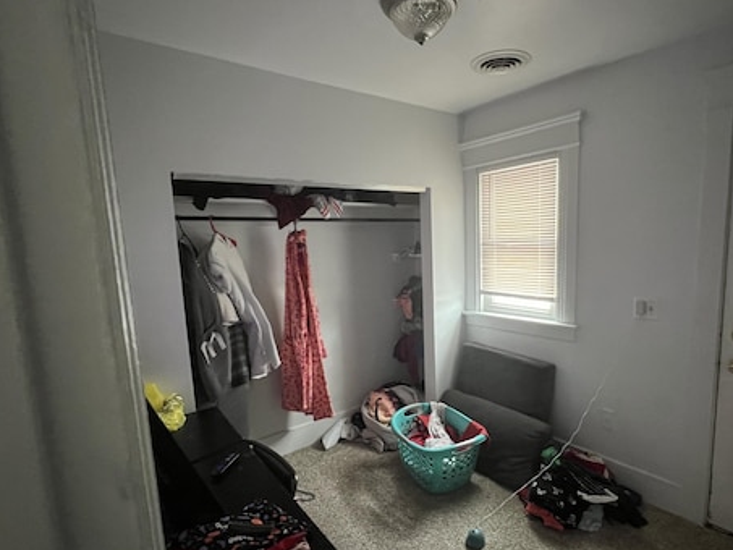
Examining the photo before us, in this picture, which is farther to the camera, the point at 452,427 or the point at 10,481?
the point at 452,427

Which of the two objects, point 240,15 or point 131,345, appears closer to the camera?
point 131,345

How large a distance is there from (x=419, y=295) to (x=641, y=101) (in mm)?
1969

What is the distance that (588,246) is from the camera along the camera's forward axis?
2.15m

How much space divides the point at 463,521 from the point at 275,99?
2.42m

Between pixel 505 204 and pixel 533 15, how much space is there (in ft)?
4.05

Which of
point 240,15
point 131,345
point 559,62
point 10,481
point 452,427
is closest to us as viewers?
point 10,481

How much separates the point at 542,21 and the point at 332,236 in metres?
1.89

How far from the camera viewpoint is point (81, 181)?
0.32 meters

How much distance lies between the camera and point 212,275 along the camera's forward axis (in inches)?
95.6

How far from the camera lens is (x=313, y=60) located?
2040 mm

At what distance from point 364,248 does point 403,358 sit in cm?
97

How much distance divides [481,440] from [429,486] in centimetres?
40

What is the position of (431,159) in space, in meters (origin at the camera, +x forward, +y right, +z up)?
(2.73, 0.47, 0.78)

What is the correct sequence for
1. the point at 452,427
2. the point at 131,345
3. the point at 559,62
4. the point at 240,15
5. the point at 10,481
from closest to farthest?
the point at 10,481
the point at 131,345
the point at 240,15
the point at 559,62
the point at 452,427

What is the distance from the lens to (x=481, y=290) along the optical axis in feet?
9.39

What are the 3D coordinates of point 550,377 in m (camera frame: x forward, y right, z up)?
(2.32, 1.17, -0.65)

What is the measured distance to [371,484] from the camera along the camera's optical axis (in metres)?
2.41

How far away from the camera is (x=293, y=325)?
8.94ft

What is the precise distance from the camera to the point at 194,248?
8.31ft

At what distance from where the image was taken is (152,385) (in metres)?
1.94

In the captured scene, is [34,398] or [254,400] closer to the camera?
[34,398]

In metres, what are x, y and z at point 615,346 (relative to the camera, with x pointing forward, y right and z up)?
(2.04, 1.41, -0.41)
